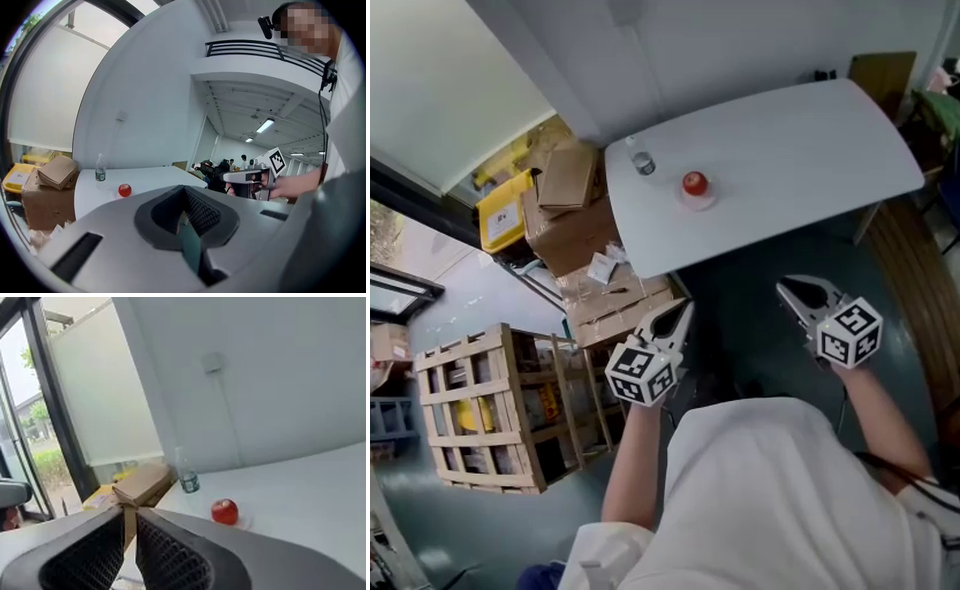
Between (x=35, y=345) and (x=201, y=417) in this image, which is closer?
(x=201, y=417)

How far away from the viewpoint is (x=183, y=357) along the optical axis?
877 millimetres

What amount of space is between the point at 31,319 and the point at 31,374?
0.53m

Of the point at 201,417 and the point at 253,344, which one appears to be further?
the point at 201,417

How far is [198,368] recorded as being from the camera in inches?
34.75

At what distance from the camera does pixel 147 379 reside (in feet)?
3.04

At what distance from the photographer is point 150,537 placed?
10.1cm

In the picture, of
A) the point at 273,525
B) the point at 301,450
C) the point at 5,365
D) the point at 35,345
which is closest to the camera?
the point at 273,525

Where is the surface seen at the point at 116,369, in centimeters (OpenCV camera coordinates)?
(-44.6, -51.0, 123.8)

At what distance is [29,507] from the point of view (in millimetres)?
1945

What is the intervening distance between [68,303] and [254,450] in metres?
1.75

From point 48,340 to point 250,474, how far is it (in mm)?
1773

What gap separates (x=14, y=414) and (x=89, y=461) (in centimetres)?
108.3

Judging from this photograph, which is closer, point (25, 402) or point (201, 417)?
point (201, 417)

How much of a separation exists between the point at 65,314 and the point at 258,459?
1.77 meters

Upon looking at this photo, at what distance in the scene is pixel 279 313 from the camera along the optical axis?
0.74 m

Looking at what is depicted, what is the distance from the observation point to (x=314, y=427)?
866mm

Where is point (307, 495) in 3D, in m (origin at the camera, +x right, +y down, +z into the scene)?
(0.381, 0.163, 0.584)

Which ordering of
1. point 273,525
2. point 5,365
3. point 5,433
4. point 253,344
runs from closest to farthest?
point 273,525 → point 253,344 → point 5,365 → point 5,433

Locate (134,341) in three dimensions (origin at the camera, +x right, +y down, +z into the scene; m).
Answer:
(-0.223, -0.503, 0.873)

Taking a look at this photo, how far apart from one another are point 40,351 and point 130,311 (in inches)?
39.82

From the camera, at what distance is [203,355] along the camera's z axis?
33.77 inches

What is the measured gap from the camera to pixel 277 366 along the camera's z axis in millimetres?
817
